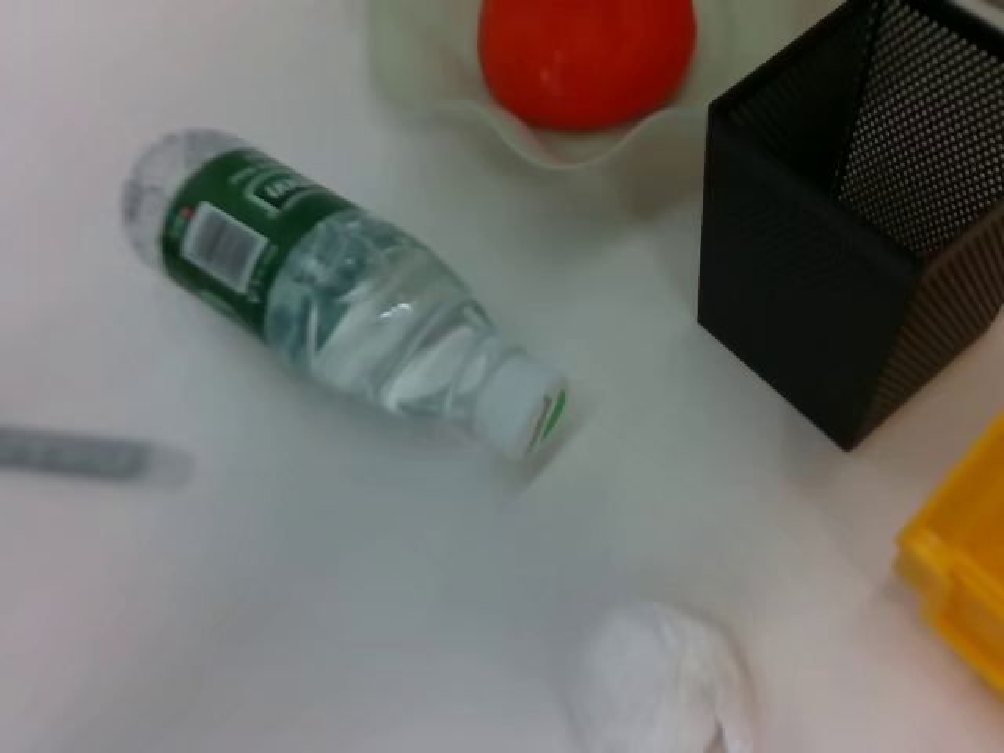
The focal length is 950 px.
Along the camera's viewing axis, the bottle is 30.8 centimetres out.
The bottle has a width of 5.9 centimetres.
